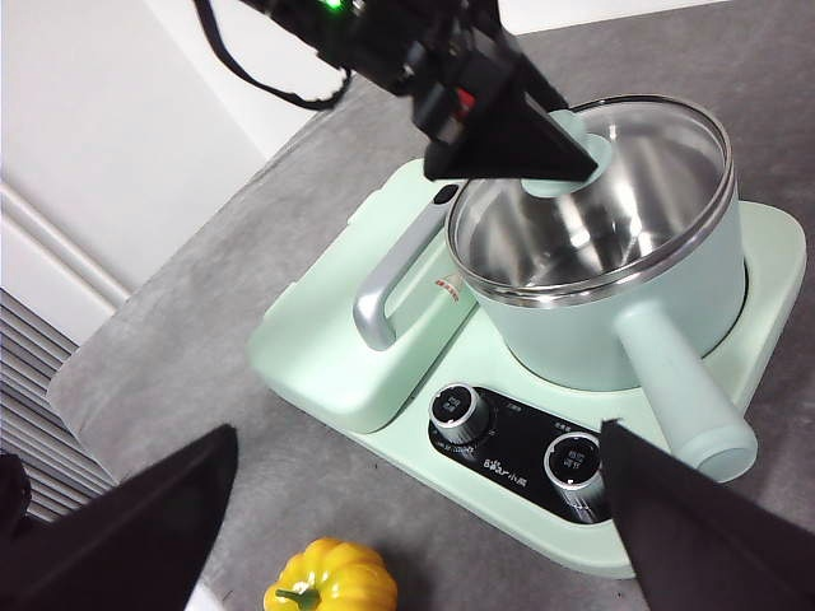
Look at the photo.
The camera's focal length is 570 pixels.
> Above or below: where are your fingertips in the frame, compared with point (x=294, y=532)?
above
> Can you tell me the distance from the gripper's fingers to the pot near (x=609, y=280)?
0.174m
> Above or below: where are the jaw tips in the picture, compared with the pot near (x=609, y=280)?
below
